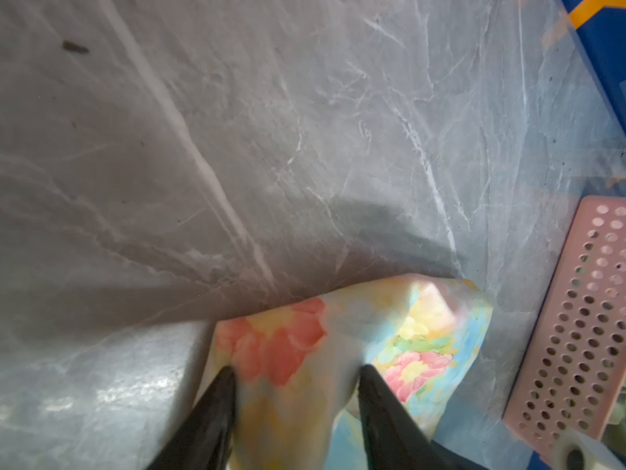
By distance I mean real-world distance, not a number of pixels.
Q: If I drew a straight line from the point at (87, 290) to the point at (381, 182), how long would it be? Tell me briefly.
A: About 13.6 cm.
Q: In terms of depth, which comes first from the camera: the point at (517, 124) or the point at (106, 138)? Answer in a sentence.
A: The closer one is the point at (106, 138).
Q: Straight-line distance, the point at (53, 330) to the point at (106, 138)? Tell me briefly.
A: Around 5.9 cm, point to point.
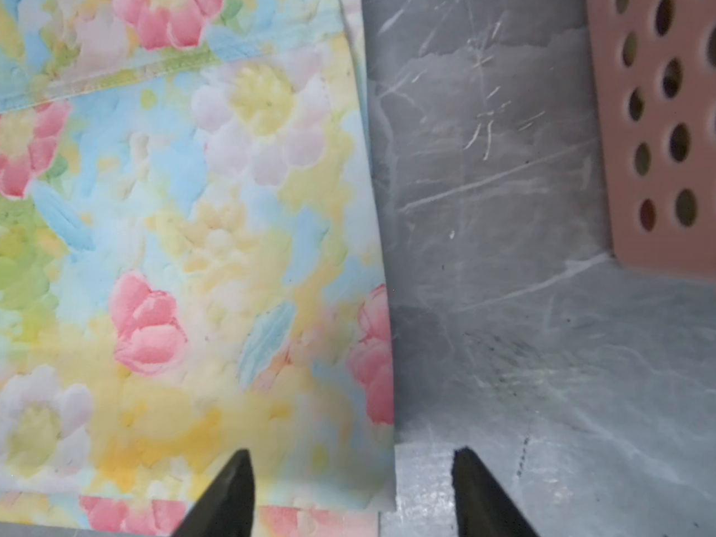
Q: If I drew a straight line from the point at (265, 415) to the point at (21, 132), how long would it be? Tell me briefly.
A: About 13.3 cm.
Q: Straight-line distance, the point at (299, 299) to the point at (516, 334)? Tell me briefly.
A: Around 7.6 cm, point to point.
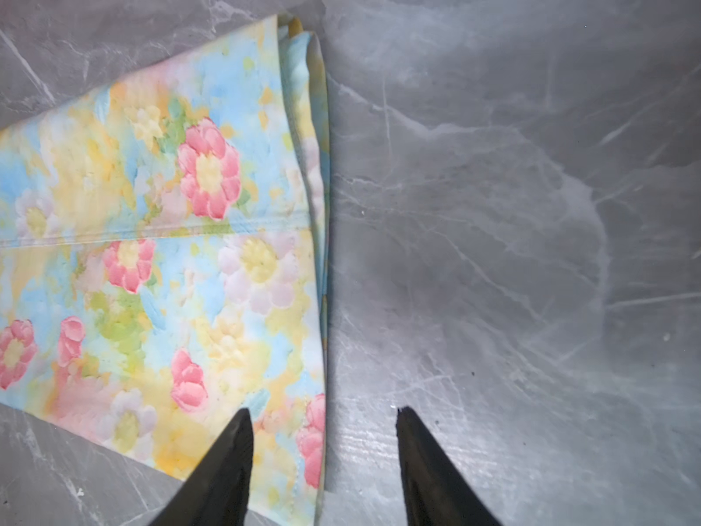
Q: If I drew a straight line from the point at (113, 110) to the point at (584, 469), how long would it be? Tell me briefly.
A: About 29.4 cm.
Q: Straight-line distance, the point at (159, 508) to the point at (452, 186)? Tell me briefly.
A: Around 26.5 cm, point to point.
